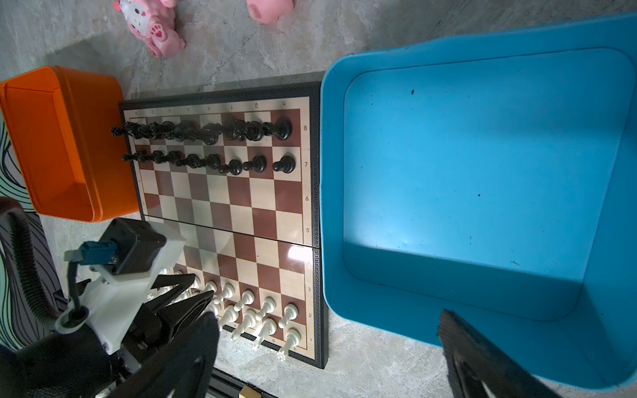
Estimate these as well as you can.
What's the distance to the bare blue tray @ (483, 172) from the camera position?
0.172 metres
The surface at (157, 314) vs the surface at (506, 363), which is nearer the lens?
the surface at (506, 363)
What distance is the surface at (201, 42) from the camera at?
0.243 metres
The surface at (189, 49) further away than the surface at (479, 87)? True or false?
true
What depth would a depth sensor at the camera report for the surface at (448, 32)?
0.164 metres
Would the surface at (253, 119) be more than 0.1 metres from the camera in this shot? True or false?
true
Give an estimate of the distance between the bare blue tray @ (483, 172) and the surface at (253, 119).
0.205 metres
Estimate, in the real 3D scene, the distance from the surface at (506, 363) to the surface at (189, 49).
0.343 metres
